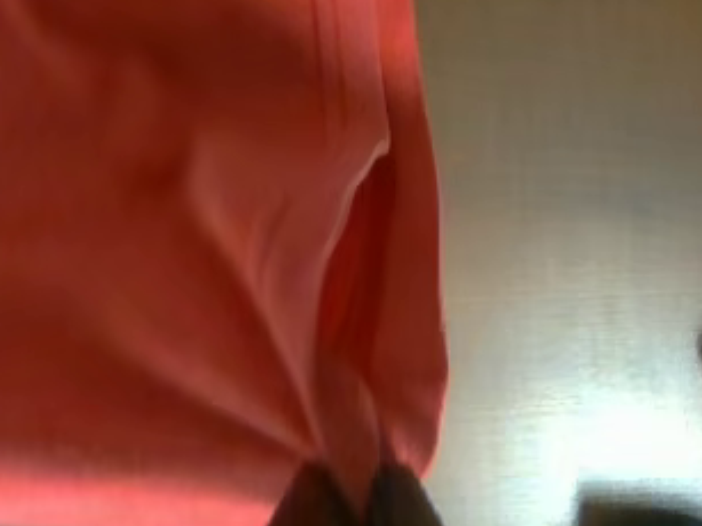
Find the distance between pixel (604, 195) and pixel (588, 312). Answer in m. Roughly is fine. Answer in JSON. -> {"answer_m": 0.04}
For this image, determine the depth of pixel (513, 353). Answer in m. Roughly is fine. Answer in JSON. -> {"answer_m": 0.27}
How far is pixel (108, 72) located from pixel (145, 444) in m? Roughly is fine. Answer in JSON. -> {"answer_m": 0.11}
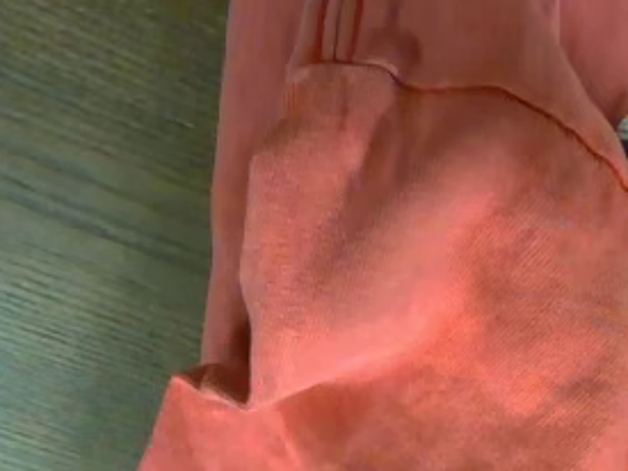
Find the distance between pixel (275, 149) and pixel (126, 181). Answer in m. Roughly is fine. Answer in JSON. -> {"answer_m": 0.08}
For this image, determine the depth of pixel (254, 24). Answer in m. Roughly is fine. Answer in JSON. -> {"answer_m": 0.18}
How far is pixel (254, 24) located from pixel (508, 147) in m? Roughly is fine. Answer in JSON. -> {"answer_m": 0.08}
